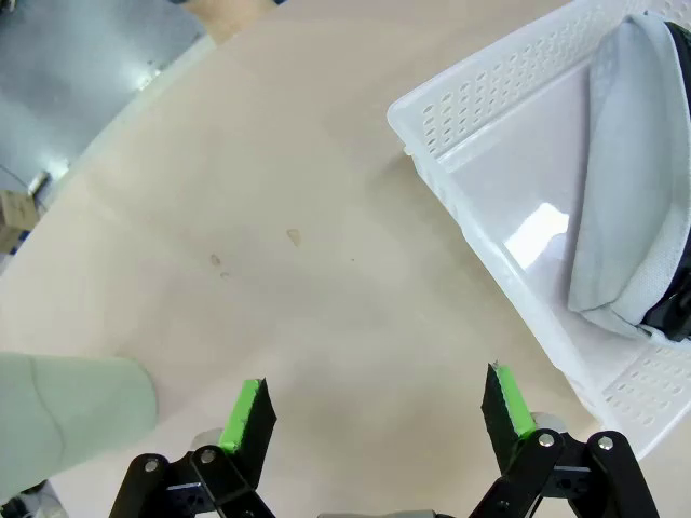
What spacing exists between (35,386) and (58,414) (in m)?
0.021

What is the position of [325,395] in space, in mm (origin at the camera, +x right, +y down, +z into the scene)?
(-18, 77, 247)

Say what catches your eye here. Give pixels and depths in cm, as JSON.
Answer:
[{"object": "pale green plastic cup", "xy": [64, 416], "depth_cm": 16.4}]

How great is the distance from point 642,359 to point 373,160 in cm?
23.3

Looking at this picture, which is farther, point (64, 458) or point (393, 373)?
point (393, 373)

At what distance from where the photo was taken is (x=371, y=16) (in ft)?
0.890

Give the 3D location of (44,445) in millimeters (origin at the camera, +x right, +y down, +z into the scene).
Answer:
(-160, 86, 143)

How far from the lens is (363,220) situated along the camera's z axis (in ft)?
0.837

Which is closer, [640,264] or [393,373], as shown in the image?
[640,264]

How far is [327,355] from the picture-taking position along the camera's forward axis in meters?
0.249

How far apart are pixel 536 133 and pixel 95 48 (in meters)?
1.762

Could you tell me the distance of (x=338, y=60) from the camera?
0.890 ft

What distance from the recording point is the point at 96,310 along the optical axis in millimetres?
284

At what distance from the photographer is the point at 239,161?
0.902 feet

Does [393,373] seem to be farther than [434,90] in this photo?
Yes

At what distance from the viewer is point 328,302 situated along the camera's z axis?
25.3 cm

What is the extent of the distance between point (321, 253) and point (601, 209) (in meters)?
0.187

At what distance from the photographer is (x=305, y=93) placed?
0.272 m
